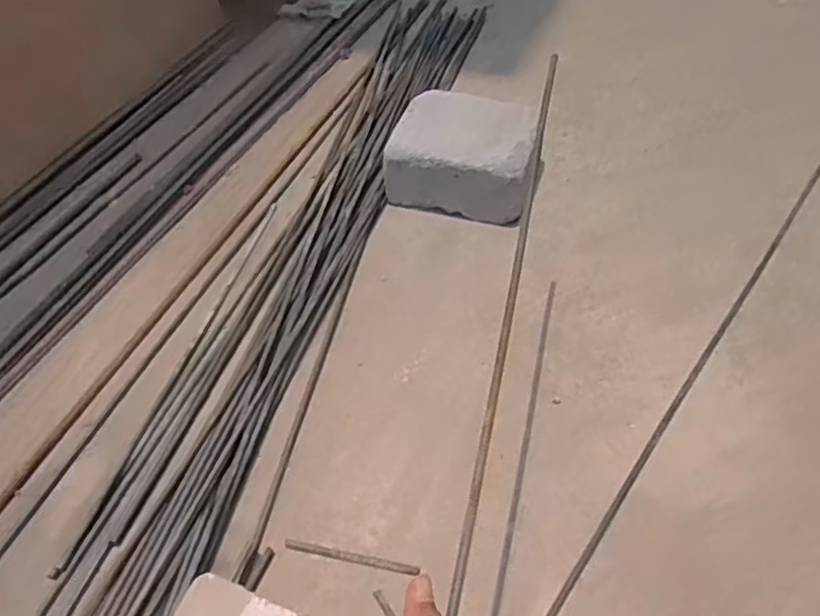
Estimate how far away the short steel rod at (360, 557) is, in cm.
61.3
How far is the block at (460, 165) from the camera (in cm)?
94.4
